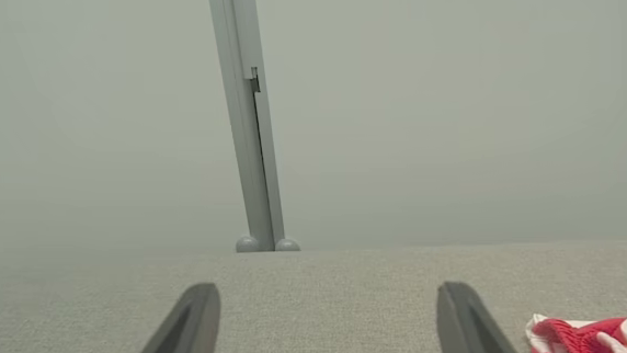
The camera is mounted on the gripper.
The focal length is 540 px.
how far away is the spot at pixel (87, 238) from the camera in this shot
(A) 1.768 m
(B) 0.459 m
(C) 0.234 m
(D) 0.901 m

D

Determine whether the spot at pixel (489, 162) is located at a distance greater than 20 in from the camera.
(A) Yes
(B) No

A

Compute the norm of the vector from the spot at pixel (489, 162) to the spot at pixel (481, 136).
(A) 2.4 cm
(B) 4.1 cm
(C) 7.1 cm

B

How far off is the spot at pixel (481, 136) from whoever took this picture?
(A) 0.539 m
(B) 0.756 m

B

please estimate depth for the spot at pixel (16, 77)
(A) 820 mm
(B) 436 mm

A

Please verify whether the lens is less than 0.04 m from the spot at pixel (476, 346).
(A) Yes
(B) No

B

